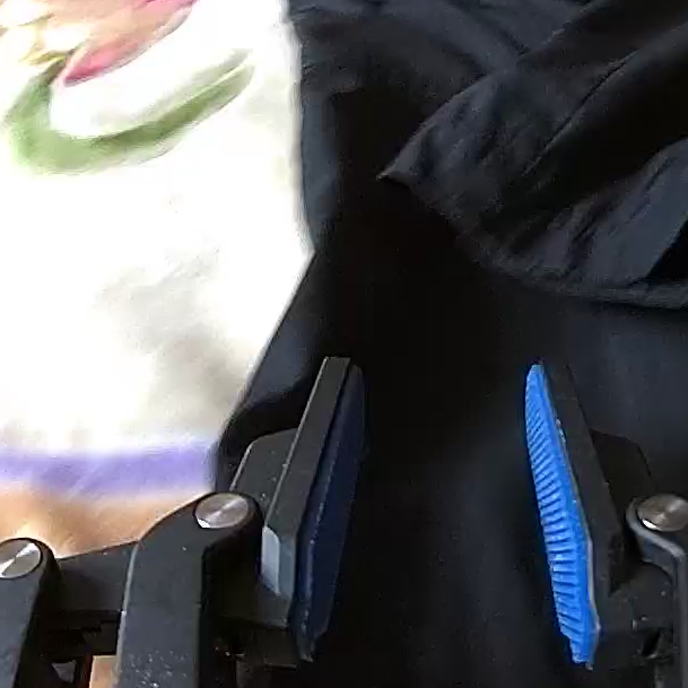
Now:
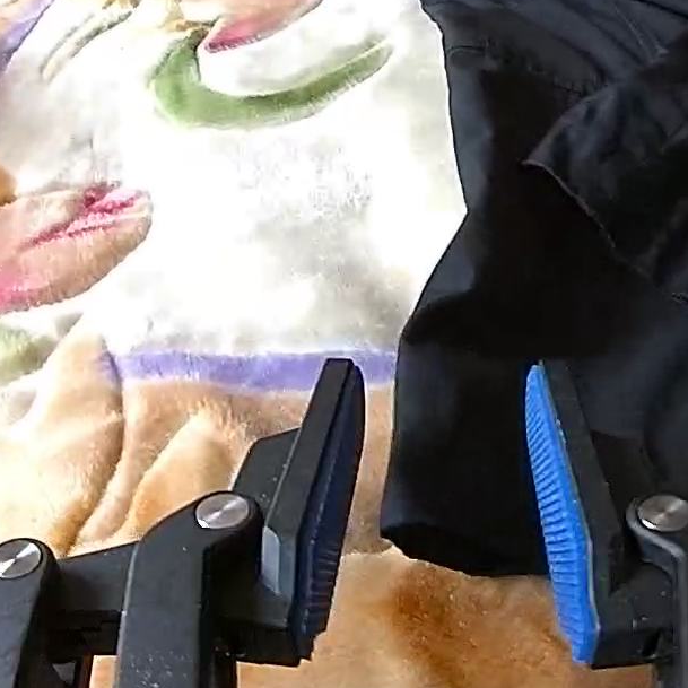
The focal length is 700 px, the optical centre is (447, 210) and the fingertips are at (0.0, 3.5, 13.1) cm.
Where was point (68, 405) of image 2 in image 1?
out of view
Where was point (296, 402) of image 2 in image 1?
[125, 512]
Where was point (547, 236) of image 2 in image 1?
[402, 278]
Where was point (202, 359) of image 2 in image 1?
[31, 462]
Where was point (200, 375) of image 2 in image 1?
[29, 481]
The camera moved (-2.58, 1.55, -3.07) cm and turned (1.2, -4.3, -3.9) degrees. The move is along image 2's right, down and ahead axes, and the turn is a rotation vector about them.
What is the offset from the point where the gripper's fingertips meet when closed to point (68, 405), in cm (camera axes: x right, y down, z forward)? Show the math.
Match in image 1: out of view, so can't triangulate
Depth by eye ~ 15.0 cm
Right of the camera ~ -9.4 cm
Down from the camera ~ 4.8 cm
From the fingertips = (right, down, depth) - fingertips = (-9.4, 4.8, 15.0) - (0.0, 3.5, 13.1) = (-9.4, 1.3, 1.9) cm
Would the fingertips close on that exact spot? no
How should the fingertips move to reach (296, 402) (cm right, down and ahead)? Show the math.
Match in image 1: (125, 512)
Lens distortion: too large to triangulate
Depth by eye ~ 16.2 cm
Right of the camera ~ -3.6 cm
Down from the camera ~ 4.6 cm
From the fingertips = (right, down, depth) - fingertips = (-3.6, 4.6, 16.2) - (0.0, 3.5, 13.1) = (-3.6, 1.1, 3.1) cm
Would the fingertips close on that exact spot? no
